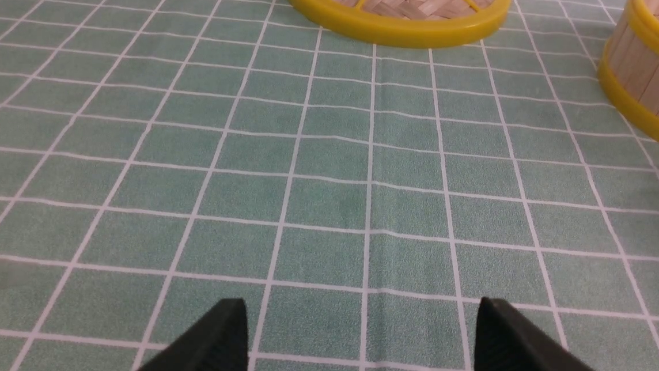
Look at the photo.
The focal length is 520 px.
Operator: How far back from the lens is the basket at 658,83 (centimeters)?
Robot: 37.0cm.
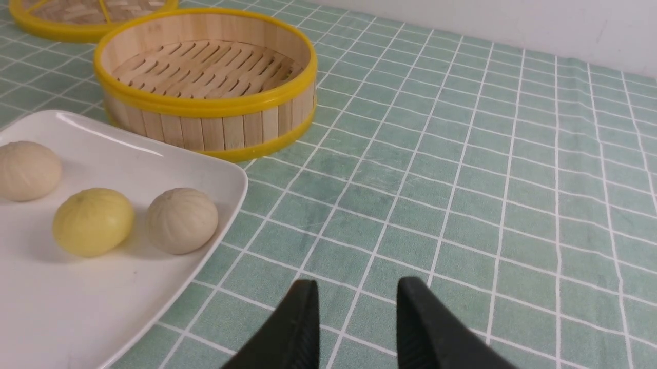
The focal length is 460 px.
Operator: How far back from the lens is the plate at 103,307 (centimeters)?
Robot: 31.4cm.
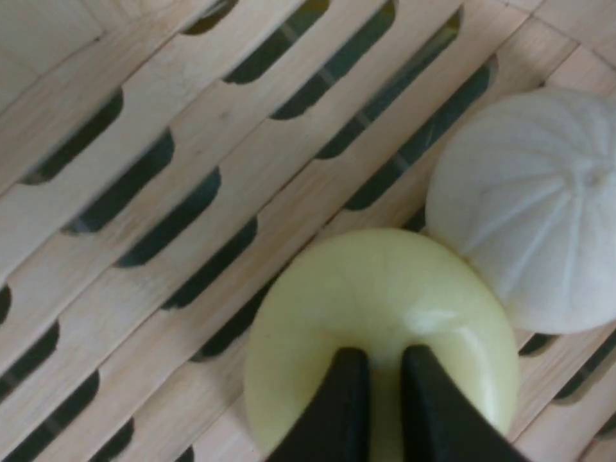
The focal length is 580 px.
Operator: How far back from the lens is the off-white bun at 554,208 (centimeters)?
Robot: 10.7cm.
